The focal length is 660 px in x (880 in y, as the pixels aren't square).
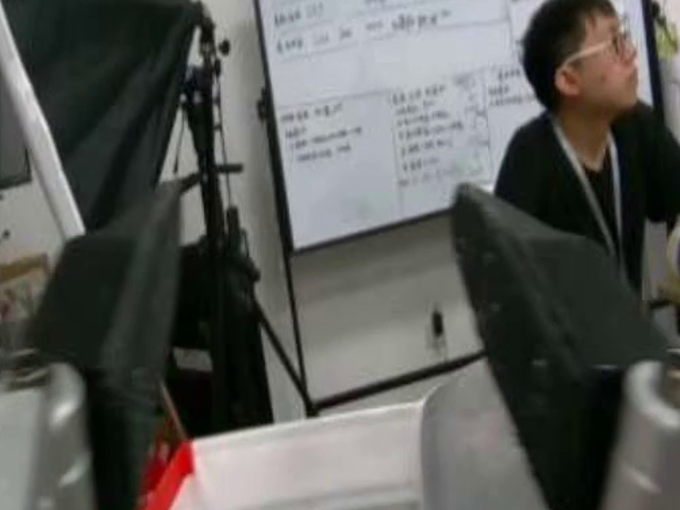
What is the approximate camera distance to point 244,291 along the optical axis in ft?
6.367

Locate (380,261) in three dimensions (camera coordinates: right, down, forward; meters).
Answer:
(0.159, 0.020, 2.789)

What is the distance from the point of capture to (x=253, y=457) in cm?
29.3

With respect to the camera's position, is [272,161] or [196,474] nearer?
[196,474]

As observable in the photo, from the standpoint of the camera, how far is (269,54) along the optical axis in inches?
93.62

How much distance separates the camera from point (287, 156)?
7.933 ft

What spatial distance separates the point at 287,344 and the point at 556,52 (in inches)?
53.89

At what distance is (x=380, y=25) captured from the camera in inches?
97.07

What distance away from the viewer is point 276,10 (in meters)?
2.374

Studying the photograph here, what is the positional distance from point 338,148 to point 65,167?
59.22 inches

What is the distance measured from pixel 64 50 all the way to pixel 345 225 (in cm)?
153.7

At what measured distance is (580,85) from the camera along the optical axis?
1583mm

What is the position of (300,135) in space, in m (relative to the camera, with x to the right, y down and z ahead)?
(-0.151, -0.331, 2.424)

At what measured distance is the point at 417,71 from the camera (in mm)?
2510

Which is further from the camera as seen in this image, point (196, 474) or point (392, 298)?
point (392, 298)

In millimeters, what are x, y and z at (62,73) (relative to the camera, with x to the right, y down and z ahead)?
(-463, -226, 1039)

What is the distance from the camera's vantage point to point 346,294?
2.771 meters

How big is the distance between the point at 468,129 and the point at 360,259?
0.586 m

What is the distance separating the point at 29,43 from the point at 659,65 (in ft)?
8.336

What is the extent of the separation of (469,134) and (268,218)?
81.2 cm
